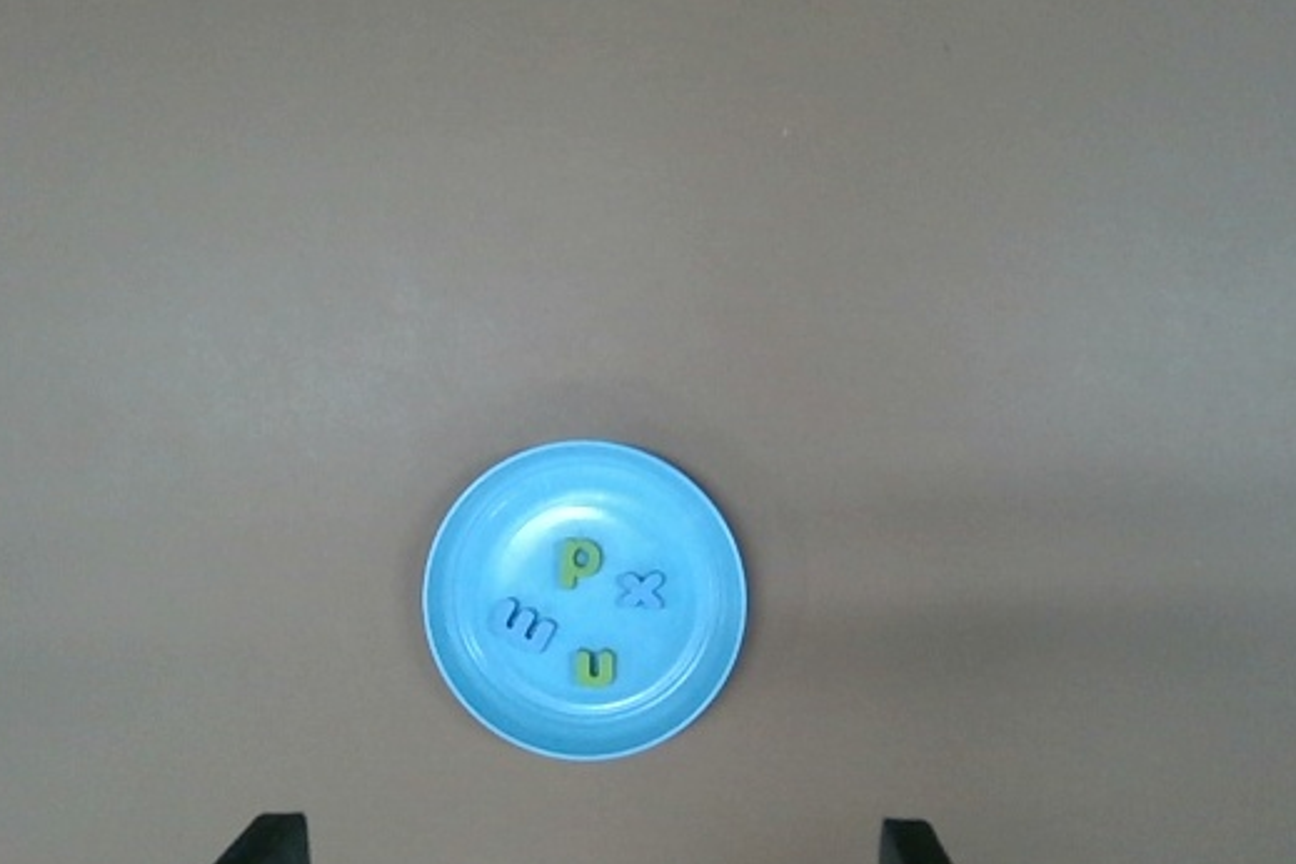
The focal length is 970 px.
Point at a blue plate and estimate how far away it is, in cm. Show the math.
Position in the image: (583, 573)
Opposite edges: (425, 600), (745, 600)
Size in pixels = 745 - 425 = 320 px
Physical size ≈ 19.8 cm
Depth = focal length · physical size / size in pixels = 970 · 19.8 / 320 = 60.0 cm
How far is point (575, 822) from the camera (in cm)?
63.5
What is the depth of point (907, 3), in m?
0.58
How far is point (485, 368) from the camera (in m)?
0.61
